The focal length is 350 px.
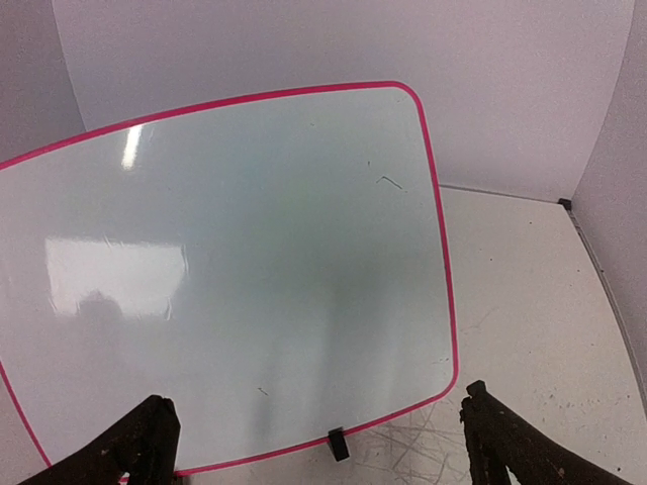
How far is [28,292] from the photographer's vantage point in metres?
0.21

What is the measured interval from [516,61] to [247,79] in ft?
1.56

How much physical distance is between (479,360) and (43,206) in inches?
17.88

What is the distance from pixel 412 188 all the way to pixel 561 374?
1.000 feet

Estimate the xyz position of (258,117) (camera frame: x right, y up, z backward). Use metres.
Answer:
(-0.042, 0.092, -0.242)

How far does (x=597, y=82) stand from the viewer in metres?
0.43

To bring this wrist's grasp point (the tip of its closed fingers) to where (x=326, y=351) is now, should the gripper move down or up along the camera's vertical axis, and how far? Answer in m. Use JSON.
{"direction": "down", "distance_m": 0.036}

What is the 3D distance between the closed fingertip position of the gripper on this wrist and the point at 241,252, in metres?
0.17

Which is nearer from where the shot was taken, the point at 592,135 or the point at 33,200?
the point at 33,200

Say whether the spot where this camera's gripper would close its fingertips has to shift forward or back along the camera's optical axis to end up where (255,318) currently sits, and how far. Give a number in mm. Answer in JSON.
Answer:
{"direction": "forward", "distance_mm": 161}

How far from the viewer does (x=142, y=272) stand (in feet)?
0.76

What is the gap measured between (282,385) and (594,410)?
36.8 centimetres

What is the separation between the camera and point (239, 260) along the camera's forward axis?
9.77 inches

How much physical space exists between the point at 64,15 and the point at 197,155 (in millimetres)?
702

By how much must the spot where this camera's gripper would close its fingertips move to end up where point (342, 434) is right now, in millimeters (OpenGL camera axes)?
(21, -119, -182)

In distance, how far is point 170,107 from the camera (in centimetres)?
65.2

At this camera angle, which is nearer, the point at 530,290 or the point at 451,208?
the point at 530,290

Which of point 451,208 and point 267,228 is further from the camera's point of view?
point 451,208

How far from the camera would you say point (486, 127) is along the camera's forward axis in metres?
0.55

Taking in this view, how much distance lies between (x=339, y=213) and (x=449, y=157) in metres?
0.44

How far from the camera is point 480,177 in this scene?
24.63 inches

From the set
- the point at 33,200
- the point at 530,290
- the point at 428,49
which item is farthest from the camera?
the point at 428,49

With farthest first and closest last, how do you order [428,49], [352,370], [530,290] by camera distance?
1. [428,49]
2. [530,290]
3. [352,370]

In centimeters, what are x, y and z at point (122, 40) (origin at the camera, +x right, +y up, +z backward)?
(-39.4, 41.1, -55.1)

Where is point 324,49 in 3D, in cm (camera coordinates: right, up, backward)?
(1.3, 32.4, -52.0)

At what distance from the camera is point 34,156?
0.656 feet

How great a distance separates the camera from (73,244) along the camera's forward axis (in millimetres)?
216
